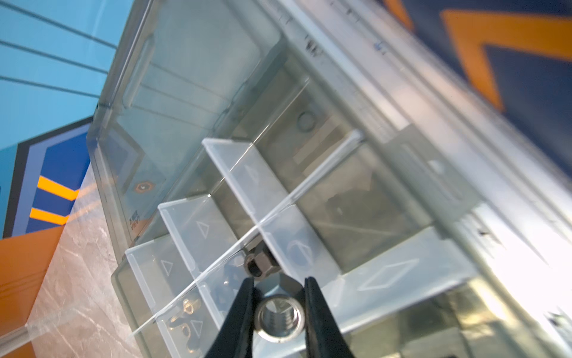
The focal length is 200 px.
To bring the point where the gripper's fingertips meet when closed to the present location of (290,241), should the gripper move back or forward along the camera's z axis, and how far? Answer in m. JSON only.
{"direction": "forward", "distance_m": 0.034}

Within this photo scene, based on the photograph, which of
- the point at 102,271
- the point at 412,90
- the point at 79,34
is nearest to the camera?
the point at 412,90

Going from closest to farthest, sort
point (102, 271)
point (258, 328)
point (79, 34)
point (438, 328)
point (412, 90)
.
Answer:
point (258, 328), point (438, 328), point (412, 90), point (79, 34), point (102, 271)

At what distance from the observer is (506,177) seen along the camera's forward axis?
145mm

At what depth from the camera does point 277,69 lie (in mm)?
126

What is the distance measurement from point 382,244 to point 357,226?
20 mm

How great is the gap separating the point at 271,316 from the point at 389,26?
0.705 ft

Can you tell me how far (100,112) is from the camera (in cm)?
28.2

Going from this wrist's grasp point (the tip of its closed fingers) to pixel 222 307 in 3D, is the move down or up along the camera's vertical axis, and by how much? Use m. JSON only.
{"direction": "down", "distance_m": 0.042}

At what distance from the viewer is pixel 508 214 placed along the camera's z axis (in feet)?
0.474

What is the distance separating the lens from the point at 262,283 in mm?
81

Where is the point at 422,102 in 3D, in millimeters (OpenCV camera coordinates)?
(117, -54, 163)

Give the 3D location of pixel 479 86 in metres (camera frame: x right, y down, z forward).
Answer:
(0.140, -0.057, 0.140)

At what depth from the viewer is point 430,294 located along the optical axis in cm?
8.1

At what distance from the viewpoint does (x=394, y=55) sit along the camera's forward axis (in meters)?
0.170

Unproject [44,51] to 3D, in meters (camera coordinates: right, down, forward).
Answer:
(-0.247, -0.120, 0.210)

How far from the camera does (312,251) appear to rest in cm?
14.1

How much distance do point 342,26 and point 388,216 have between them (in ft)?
0.533

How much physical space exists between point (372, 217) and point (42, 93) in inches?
14.80

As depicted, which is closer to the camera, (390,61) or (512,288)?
(512,288)

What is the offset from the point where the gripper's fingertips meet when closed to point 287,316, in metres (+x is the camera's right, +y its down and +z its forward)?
(0.004, 0.002, -0.015)

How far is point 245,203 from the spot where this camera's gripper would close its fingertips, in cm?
4.7

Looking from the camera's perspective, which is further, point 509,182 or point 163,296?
point 163,296

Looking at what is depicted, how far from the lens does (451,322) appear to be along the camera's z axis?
126 millimetres

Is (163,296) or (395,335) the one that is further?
(163,296)

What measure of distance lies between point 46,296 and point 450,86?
906 mm

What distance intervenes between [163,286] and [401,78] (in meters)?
0.280
